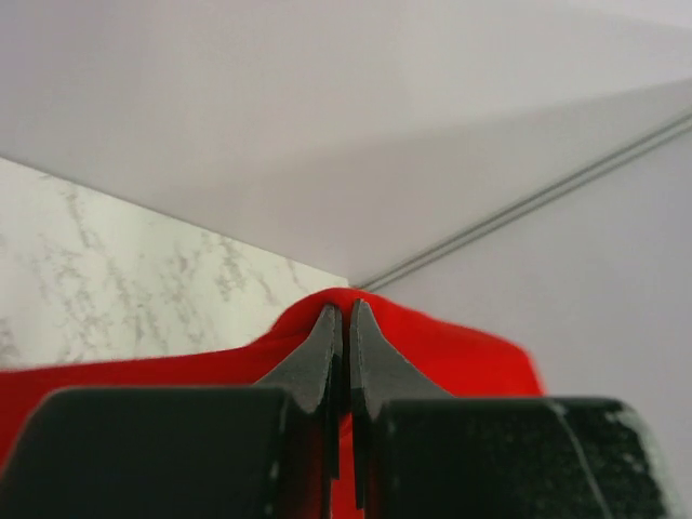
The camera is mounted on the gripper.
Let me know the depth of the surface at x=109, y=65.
approximately 470 mm
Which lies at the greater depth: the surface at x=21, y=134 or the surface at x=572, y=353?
the surface at x=572, y=353
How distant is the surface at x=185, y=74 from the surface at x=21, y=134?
approximately 231 mm
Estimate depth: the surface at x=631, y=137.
approximately 762 mm
